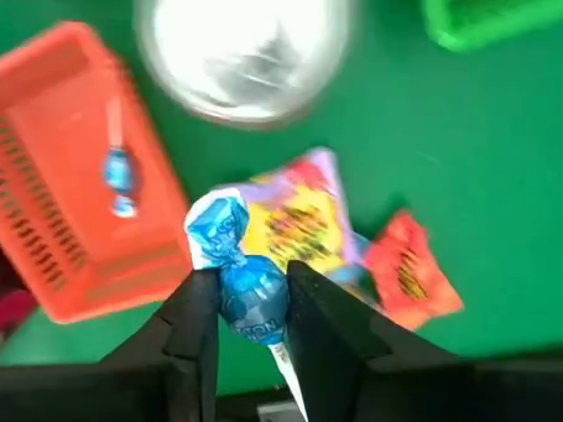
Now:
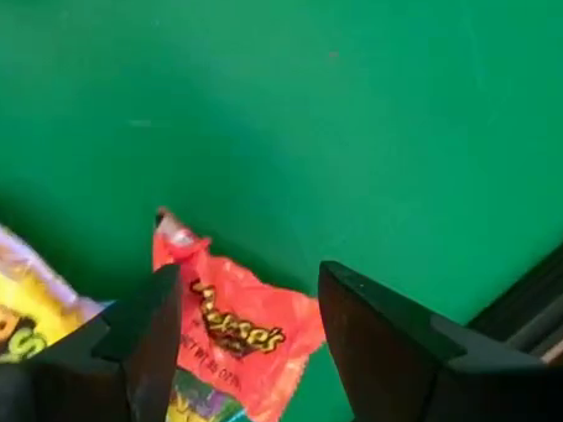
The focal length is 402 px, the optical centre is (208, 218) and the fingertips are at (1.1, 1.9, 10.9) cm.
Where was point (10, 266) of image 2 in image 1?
[329, 194]
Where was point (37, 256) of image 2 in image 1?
[342, 197]
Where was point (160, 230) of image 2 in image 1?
[403, 213]
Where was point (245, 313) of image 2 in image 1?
[419, 276]
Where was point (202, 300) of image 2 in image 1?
[406, 259]
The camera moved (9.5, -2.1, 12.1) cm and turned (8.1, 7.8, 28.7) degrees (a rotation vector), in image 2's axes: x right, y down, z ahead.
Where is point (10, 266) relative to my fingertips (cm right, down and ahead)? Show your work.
Same point in image 1: (329, 194)
Lens distortion: small
With the camera's turn undone = (329, 194) rotated by (-8.1, -7.8, -28.7) degrees = (261, 208)
Parallax in x = 261 - 10 = 251 px
Pixels from centre = 261 - 208 = 53 px
Depth = (focal length * move right - pixels from centre * move ahead) / parallax = (402 * 9.5 - 53 * 12.1) / 251 = (3819 - 641.3) / 251 = 3177.7 / 251 = 12.7 cm
Right of the camera = (x - centre x) * depth / focal length = (10 - 208) * 12.7 / 402 = -6.3 cm
Down from the camera = (y - centre y) * depth / focal length = (266 - 218) * 12.7 / 402 = 1.5 cm
Offset = (right, down, depth) - fingertips = (-6.3, 1.5, 12.7) - (1.1, 1.9, 10.9) = (-7.4, -0.4, 1.8) cm
Between the fingers? no
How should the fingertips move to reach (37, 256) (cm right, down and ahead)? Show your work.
Same point in image 1: (342, 197)
Lens distortion: small
With the camera's turn undone = (342, 197) rotated by (-8.1, -7.8, -28.7) degrees = (273, 205)
Parallax in x = 273 - 37 = 236 px
Pixels from centre = 273 - 208 = 65 px
Depth = (focal length * move right - pixels from centre * move ahead) / parallax = (402 * 9.5 - 65 * 12.1) / 236 = (3819 - 786.5) / 236 = 3032.5 / 236 = 12.8 cm
Right of the camera = (x - centre x) * depth / focal length = (37 - 208) * 12.8 / 402 = -5.4 cm
Down from the camera = (y - centre y) * depth / focal length = (256 - 218) * 12.8 / 402 = 1.2 cm
Offset = (right, down, depth) - fingertips = (-5.4, 1.2, 12.8) - (1.1, 1.9, 10.9) = (-6.5, -0.7, 1.9) cm
Between the fingers? no
